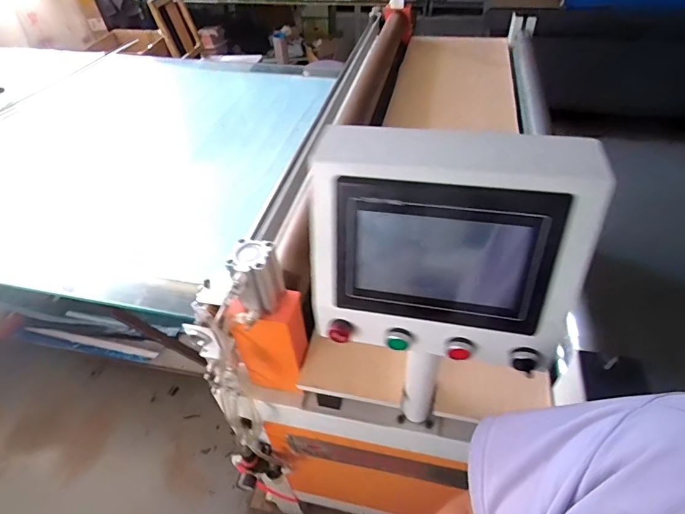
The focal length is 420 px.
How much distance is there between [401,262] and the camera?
41.2cm

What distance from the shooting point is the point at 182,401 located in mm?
1506

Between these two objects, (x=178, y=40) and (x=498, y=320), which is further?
(x=178, y=40)

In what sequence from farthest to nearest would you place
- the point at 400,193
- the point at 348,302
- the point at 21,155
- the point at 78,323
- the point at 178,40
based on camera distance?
the point at 178,40, the point at 78,323, the point at 21,155, the point at 348,302, the point at 400,193

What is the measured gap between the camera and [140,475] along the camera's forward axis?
1.355 meters

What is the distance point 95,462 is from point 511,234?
61.35 inches

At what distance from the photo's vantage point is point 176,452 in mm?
1402

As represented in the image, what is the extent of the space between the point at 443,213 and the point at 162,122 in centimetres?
166.2

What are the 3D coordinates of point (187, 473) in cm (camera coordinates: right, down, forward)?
(-49.9, 69.8, 135.4)

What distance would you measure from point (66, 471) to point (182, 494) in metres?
0.401

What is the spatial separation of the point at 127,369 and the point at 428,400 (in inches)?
52.25

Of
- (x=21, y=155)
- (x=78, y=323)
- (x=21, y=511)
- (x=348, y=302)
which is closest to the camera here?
(x=348, y=302)

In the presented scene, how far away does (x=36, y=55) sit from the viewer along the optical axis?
1.951 meters

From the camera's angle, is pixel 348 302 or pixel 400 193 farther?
pixel 348 302

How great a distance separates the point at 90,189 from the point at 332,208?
1504 mm

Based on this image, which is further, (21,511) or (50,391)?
(50,391)

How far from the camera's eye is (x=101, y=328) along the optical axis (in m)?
1.635

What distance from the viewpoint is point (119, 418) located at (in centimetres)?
146.6

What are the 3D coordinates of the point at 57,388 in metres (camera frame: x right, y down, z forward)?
(-1.024, 0.472, 1.507)

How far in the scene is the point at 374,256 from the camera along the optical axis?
416mm

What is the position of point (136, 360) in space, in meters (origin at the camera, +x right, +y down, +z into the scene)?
(-0.774, 0.390, 1.579)

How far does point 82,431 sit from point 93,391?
0.137m

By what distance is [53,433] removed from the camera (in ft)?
4.669
